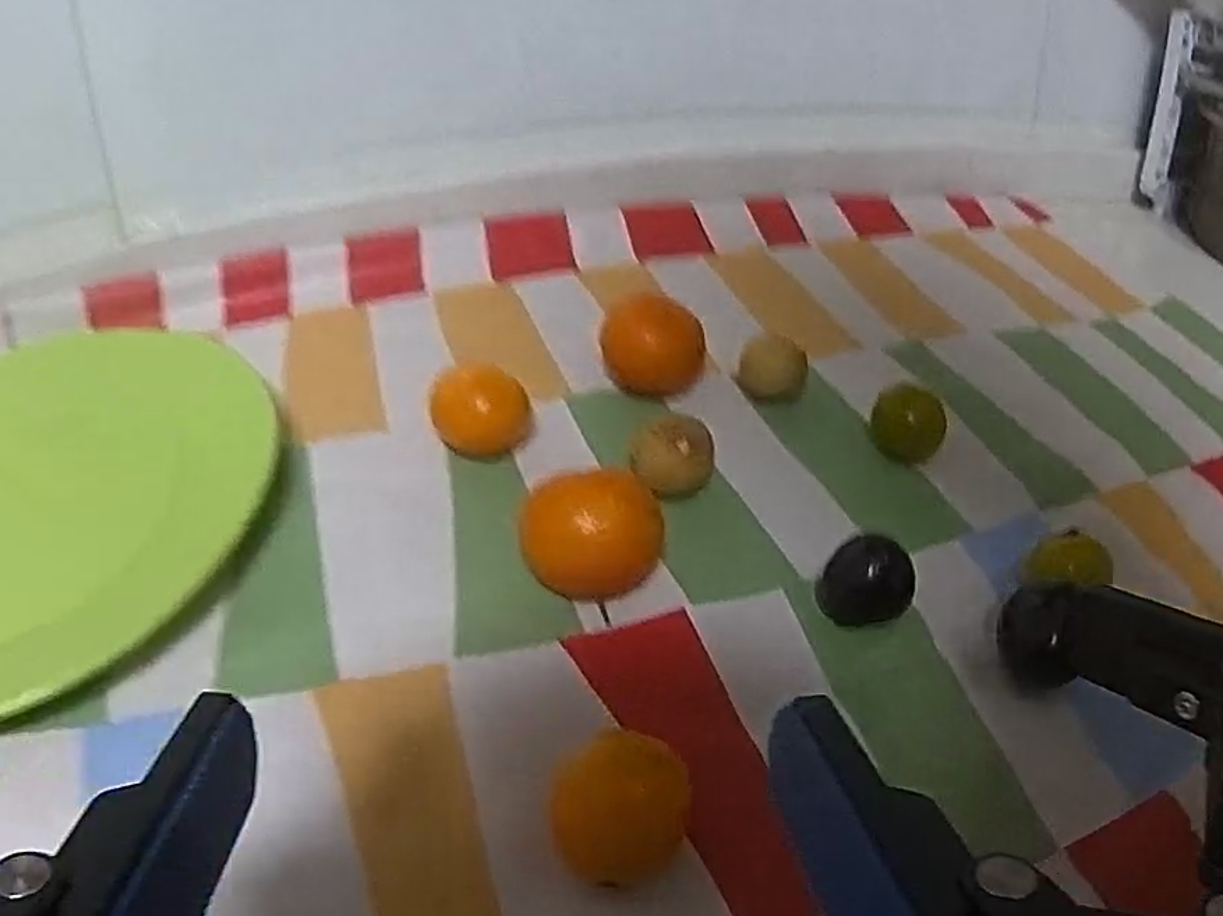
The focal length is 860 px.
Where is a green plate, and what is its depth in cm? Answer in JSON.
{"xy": [52, 501], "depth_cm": 28.8}
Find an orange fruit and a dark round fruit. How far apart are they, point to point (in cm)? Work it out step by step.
Orange fruit: pixel (587, 533), depth ≈ 22.9 cm
Dark round fruit: pixel (866, 583), depth ≈ 22.3 cm
Gap across the image ≈ 8.0 cm
Depth gap = 22.9 − 22.3 = 0.6 cm
Total distance = √(gap across the image² + depth gap²) = √(8.0² + 0.6²) = 8.0 cm
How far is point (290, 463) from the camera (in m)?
0.306
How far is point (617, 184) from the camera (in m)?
0.434
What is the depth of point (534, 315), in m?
0.385
